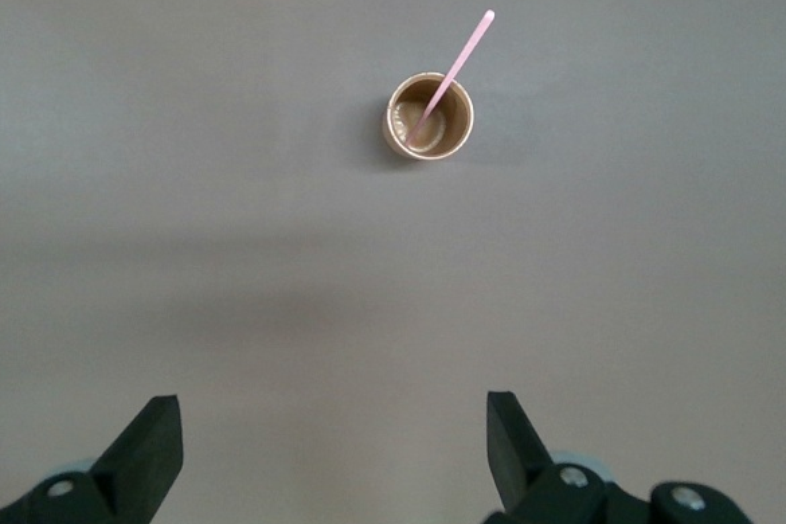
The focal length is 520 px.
How far forward is the pink stick, measured from the fingertips along where the gripper points, in meters? Round it. Reply in plain English.
0.28 m along the approach axis.
As viewed from the wrist camera, by how much is the pink stick above or below the gripper's line, in meters? Round it. Reply in plain English.
You need 0.18 m up.
does the gripper need to shift right to line up with the pink stick
Reply YES or NO.
YES
